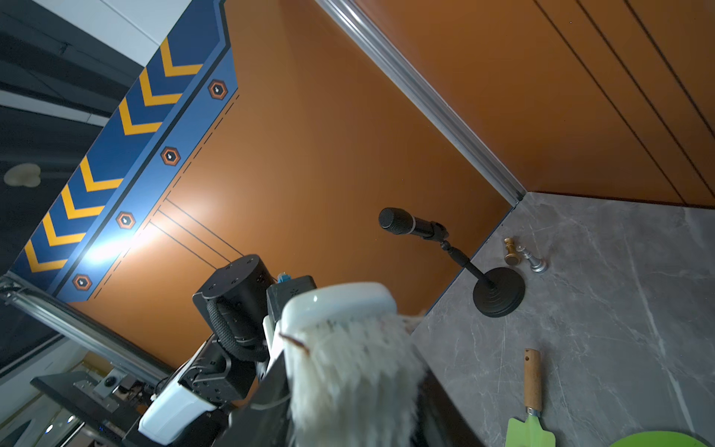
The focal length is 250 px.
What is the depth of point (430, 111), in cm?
67.2
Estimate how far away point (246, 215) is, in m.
0.676
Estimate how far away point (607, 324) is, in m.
0.381
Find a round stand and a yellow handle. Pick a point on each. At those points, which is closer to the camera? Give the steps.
Round stand: at (497, 301), depth ≈ 53.6 cm
Yellow handle: at (532, 356), depth ≈ 40.6 cm
Comparison: 40.6 < 53.6
Closer: yellow handle
